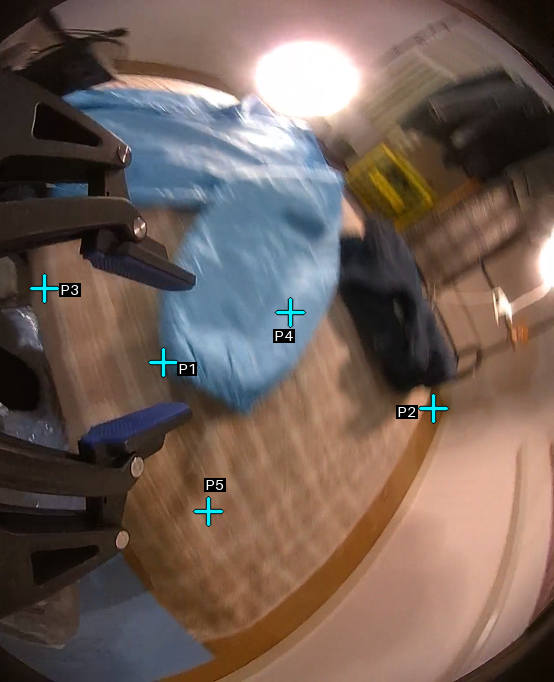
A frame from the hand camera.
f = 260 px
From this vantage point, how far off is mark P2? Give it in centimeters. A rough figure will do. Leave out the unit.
123
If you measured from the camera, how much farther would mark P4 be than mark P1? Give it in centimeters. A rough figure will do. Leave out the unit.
8
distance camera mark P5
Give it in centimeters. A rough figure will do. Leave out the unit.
17
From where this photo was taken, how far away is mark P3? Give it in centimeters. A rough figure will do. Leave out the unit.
15
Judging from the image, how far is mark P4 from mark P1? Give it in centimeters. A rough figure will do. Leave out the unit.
14
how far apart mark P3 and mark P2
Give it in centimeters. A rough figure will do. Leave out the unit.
165
